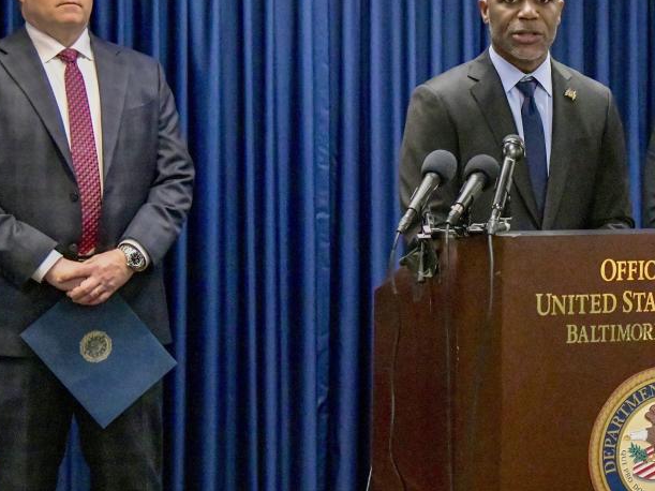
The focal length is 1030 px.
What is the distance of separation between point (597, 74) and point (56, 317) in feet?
7.29

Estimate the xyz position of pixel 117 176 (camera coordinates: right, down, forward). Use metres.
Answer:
(-0.55, -0.18, 2.74)

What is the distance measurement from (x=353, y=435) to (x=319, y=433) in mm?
117

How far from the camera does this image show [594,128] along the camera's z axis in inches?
90.0

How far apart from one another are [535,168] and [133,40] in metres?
1.73

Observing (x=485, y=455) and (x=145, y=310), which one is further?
(x=145, y=310)

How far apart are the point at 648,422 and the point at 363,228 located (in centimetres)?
199

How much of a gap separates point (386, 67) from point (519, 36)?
144 centimetres

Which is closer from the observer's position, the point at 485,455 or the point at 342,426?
the point at 485,455

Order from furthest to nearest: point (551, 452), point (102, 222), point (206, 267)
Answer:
point (206, 267)
point (102, 222)
point (551, 452)

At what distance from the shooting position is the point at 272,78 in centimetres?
353

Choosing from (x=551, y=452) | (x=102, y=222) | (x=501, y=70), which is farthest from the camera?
(x=102, y=222)

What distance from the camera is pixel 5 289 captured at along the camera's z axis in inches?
104

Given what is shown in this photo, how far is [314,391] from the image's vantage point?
11.7ft

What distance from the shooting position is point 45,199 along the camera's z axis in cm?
266

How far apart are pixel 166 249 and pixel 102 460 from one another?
0.58 metres

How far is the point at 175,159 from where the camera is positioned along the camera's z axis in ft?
9.45

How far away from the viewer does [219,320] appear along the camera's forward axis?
11.5 feet

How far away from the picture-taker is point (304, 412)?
355 centimetres

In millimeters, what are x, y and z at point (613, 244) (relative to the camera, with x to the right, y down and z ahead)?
(482, -1, 1711)

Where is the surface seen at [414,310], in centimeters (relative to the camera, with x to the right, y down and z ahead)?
(17, 13, 206)

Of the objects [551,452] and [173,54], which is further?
[173,54]

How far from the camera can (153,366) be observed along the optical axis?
8.95 ft
